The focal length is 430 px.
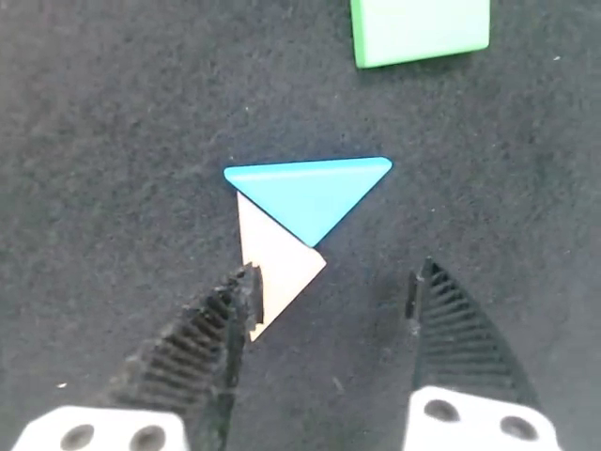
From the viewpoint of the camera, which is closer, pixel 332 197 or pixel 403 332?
pixel 332 197

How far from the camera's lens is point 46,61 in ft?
0.345

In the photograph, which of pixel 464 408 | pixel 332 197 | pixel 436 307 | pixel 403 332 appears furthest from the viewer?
pixel 403 332

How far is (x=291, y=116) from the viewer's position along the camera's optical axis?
122 mm

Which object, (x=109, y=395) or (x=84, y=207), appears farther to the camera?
(x=84, y=207)

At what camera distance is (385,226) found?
0.142m

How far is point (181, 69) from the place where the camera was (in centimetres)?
11.2

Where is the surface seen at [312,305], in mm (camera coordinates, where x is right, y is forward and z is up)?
(6, 147, -30)

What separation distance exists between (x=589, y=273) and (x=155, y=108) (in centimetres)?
17.0

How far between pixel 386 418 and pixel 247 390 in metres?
0.060

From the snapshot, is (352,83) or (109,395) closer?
(109,395)

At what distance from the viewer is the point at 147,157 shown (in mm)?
118

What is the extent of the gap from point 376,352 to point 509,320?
5.5 cm

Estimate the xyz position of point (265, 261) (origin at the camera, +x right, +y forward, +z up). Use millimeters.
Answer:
(-9, 135, -14)

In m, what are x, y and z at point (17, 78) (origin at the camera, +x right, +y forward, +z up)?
(-0.068, 0.105, 0.035)

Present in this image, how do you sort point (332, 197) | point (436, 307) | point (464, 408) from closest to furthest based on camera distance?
1. point (464, 408)
2. point (436, 307)
3. point (332, 197)

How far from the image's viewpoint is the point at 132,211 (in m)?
0.123

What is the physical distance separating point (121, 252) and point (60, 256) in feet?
0.054

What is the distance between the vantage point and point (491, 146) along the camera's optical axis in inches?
5.48

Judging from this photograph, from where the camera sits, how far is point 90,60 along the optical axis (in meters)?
0.107

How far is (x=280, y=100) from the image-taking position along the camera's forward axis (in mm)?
120

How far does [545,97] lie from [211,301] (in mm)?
121
